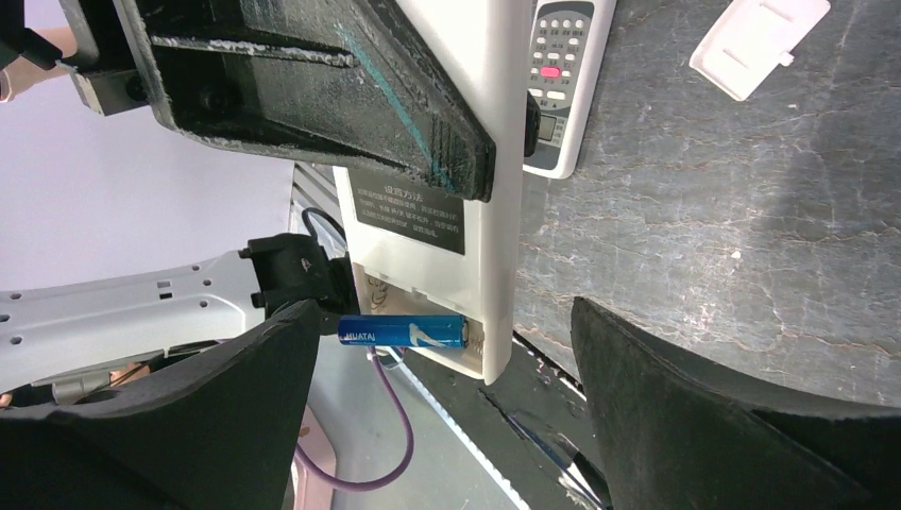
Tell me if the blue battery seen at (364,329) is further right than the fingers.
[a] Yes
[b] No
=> b
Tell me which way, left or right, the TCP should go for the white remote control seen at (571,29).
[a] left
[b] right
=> b
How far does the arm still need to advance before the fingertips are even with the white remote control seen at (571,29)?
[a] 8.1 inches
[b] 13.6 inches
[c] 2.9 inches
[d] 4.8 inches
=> a
